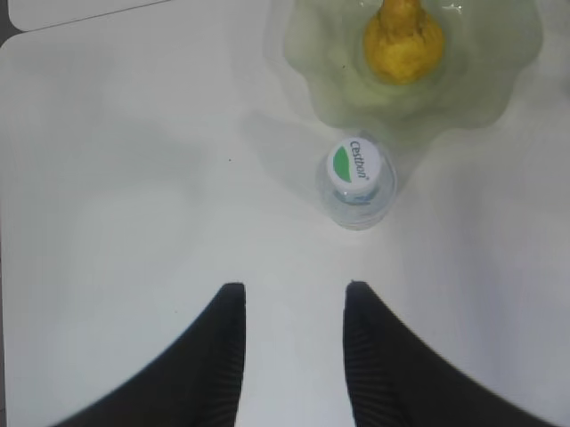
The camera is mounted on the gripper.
Question: How far is the pear from where the fingertips are?
Answer: approx. 31.8 centimeters

Question: Lateral offset direction of the bottle relative to the TCP: left or right?
Answer: right

Question: Ignoring left-right and up-down, how far ahead of the fingers along the gripper's pointing direction is the bottle?
Answer: approx. 13.5 centimeters

